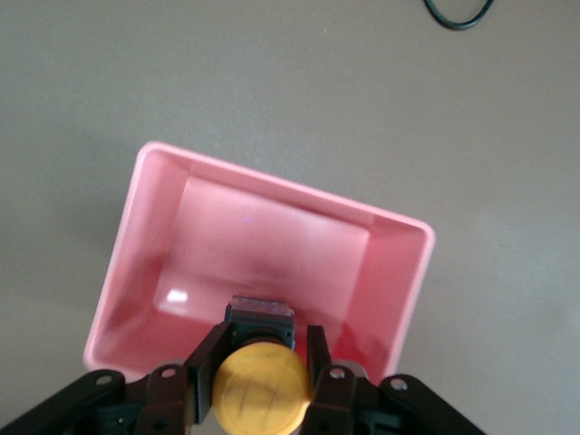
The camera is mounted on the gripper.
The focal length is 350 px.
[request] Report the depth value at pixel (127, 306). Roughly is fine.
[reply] 7 in
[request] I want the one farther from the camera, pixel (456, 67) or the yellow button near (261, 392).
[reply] pixel (456, 67)
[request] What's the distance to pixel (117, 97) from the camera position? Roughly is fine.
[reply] 9 in
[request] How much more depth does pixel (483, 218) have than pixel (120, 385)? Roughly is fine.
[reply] 5 in
